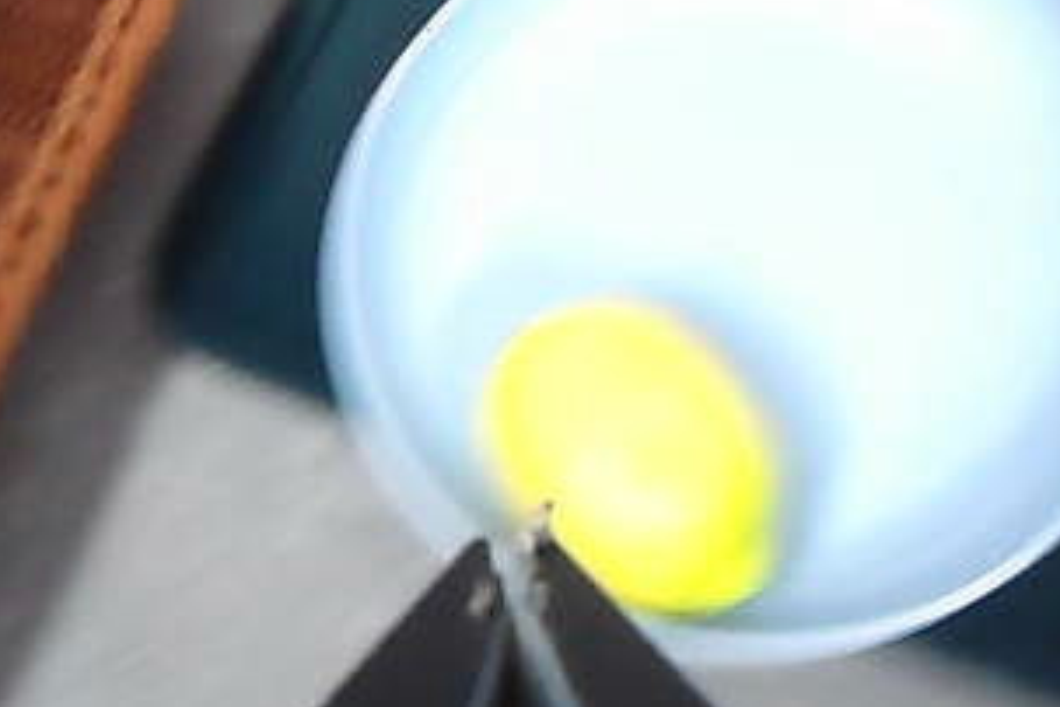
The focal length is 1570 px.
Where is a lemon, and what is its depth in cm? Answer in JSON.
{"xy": [617, 421], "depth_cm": 32.2}
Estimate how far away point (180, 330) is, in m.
0.41
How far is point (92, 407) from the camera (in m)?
0.41
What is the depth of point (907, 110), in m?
0.39
